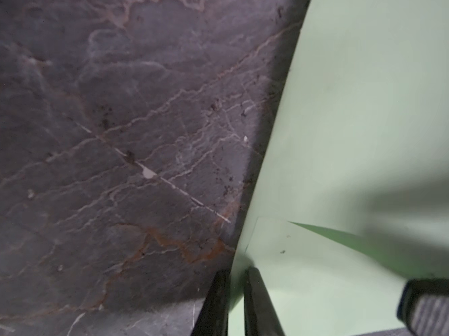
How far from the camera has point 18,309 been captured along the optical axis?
8.9cm

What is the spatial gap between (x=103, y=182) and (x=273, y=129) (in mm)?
61

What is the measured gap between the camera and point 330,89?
74mm

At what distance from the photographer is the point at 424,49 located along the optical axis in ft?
0.216

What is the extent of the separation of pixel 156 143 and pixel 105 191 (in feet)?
0.078

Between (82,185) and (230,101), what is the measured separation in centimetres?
5.7

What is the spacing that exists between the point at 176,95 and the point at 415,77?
0.078 meters

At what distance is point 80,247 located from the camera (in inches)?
3.37

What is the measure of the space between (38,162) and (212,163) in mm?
55

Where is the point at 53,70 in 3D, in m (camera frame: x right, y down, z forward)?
(-0.050, -0.027, 0.068)

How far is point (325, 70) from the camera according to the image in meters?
0.073

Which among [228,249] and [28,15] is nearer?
[28,15]

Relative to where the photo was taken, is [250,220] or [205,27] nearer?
[205,27]

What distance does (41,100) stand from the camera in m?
0.070

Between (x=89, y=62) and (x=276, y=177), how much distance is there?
0.234ft

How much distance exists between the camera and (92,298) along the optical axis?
0.303 ft

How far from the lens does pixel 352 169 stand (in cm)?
8.1

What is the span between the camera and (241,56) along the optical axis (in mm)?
73

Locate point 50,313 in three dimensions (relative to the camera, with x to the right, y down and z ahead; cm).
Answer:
(-6.5, 5.1, 9.2)

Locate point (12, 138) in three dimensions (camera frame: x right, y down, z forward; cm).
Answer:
(-6.5, -0.9, 7.2)

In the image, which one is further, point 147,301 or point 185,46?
point 147,301
